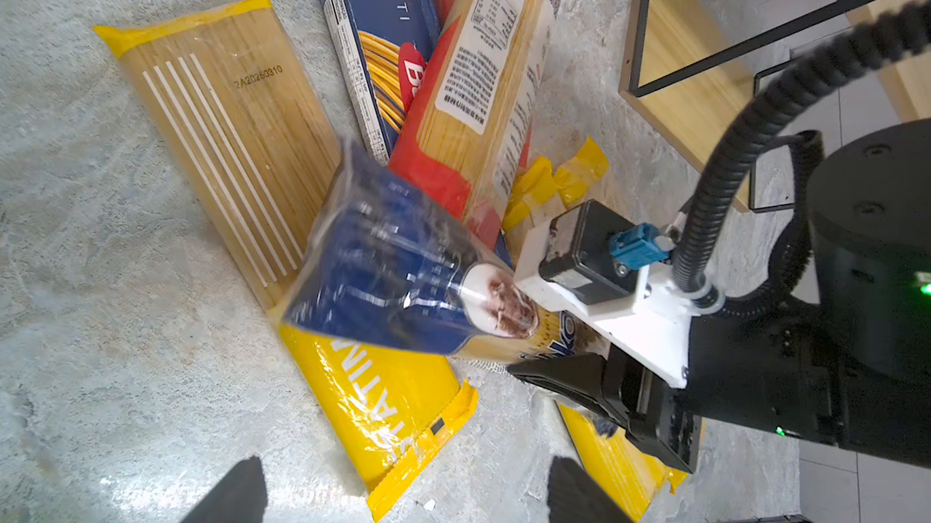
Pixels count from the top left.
The yellow pack seen at (220, 82) sits 18.3cm from the gripper's fingertips.
